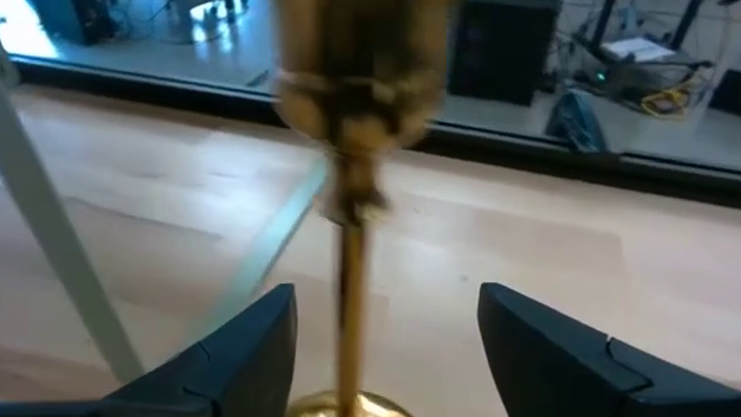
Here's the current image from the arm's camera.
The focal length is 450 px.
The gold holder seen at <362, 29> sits 7 cm from the gripper's fingertips.
